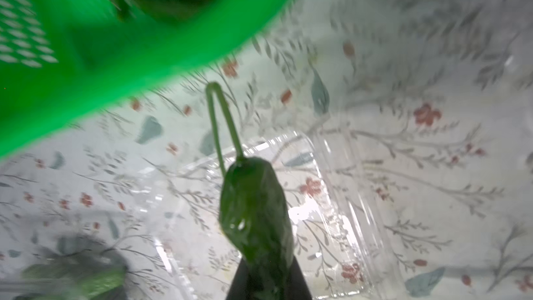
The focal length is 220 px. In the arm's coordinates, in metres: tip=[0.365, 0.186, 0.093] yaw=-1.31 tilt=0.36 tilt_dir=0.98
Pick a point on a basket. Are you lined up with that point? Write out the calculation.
Basket: pixel (57, 60)
Spot straight below the gripper: (273, 267)
Gap right in the picture ≈ -0.205 m
Gap up in the picture ≈ 0.095 m
Picture right, in the arm's axes = (cos(yaw), sin(yaw)) = (cos(-1.31), sin(-1.31)) = (0.258, -0.966)
Picture up, in the arm's axes = (-sin(yaw), cos(yaw)) = (0.966, 0.258)
Move = gap right × picture right + gap up × picture up = -0.205 × (0.258, -0.966) + 0.095 × (0.966, 0.258) = (0.039, 0.223) m
Goal = tip + move = (0.365, 0.186) + (0.039, 0.223) = (0.404, 0.409) m
Length of the move = √(0.039² + 0.223²) = 0.226 m
Lined up (within 0.02 m)? 0.226 ≥ 0.02, so no
